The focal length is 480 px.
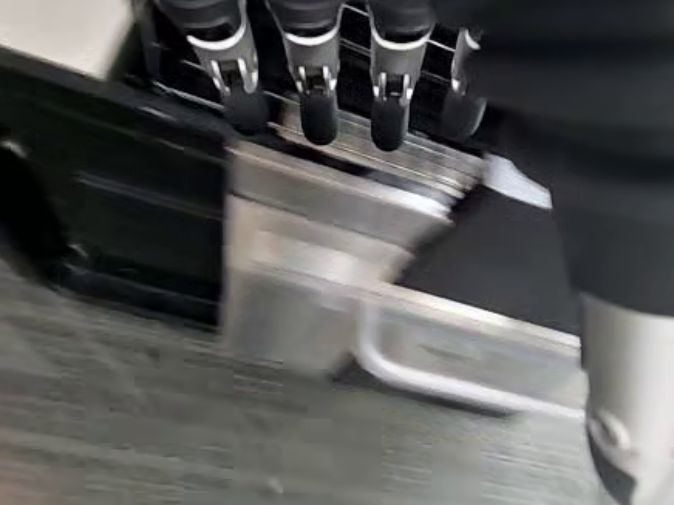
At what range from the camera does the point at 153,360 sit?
27.72 inches

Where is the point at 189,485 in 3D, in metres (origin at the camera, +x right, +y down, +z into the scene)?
(-0.189, 0.302, 0.656)

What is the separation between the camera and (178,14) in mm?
112

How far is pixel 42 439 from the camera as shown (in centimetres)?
64.5

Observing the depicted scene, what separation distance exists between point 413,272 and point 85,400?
60.5 centimetres

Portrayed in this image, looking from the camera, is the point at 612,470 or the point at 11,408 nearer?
the point at 612,470

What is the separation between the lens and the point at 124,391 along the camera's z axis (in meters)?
0.682

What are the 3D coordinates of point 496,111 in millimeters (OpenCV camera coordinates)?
(52, -46, 153)

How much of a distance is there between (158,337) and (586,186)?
723 millimetres

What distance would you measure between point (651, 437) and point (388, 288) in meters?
0.149

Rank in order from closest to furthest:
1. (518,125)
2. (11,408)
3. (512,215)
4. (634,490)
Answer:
(518,125) → (634,490) → (512,215) → (11,408)

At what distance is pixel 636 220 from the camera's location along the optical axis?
0.207 feet

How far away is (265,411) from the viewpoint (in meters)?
0.709

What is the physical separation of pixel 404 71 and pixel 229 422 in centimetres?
64.5

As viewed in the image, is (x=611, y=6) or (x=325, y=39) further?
(x=325, y=39)

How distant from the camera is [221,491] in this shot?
66.1 centimetres

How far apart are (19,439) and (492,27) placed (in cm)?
75.2

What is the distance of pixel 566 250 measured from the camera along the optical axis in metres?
0.080

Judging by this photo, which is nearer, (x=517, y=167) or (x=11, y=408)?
(x=517, y=167)

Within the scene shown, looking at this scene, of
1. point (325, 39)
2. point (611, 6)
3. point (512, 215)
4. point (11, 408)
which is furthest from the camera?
point (11, 408)

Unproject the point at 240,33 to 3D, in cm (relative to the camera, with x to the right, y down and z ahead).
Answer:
(-2.5, -5.8, 13.0)

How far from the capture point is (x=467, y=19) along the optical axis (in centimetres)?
6.4

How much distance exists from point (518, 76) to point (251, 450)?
2.316 feet
